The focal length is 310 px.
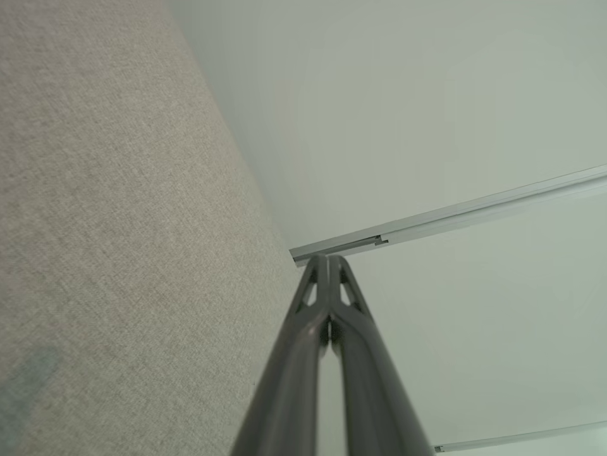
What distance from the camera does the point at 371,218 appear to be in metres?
0.746

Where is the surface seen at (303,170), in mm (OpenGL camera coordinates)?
(1, 130, -704)

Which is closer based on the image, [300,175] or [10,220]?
[10,220]

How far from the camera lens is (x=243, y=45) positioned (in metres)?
0.597

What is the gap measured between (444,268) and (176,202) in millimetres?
728

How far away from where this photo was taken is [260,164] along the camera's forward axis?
70.8 cm

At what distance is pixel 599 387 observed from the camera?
0.908 meters

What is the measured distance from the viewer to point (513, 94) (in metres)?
0.567

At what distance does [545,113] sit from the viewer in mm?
573

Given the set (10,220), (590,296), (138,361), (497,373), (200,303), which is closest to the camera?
(10,220)

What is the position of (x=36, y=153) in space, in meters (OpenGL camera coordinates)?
(-0.128, 0.036, -0.159)

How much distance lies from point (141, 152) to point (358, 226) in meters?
0.591

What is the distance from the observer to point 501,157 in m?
0.629

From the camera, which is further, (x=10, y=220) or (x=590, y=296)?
(x=590, y=296)

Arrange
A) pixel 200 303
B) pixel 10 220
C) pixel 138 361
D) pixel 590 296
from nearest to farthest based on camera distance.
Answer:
pixel 10 220 → pixel 138 361 → pixel 200 303 → pixel 590 296

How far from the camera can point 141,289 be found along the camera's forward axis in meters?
0.191

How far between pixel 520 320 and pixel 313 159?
2.464 feet

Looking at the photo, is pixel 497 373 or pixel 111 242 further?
pixel 497 373

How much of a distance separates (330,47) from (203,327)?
550 millimetres

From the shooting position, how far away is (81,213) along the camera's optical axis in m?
0.171

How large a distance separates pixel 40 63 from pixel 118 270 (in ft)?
0.384

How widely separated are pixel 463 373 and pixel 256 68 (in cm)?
106.0

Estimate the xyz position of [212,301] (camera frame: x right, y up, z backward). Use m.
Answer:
(-0.070, -0.057, -0.247)
